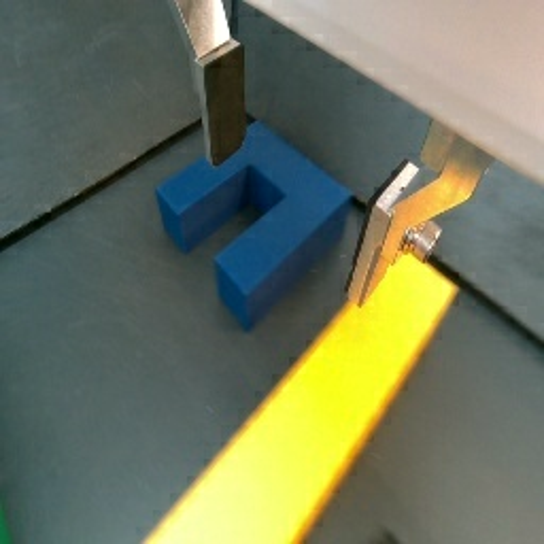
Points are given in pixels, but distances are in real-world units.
Input: Tell me how far it is between the spot at pixel (179,279) and the spot at pixel (302,86).
Output: 17.2 cm
Input: Tell me how far it is between the spot at pixel (194,428) and the spot at pixel (334,277).
Output: 12.0 cm
Input: Tell me how far it is between the spot at pixel (35,398) and the spot at pixel (341,260).
Output: 20.5 cm
Input: Work out how far the spot at pixel (194,428) is from the camera's viewpoint.
Output: 18.3 cm
Input: From where this photo was taken, how far away is the spot at pixel (35,398)?
Output: 19.0 cm
Input: Distance of the spot at pixel (472,54) from the lens?
Output: 5.6 cm
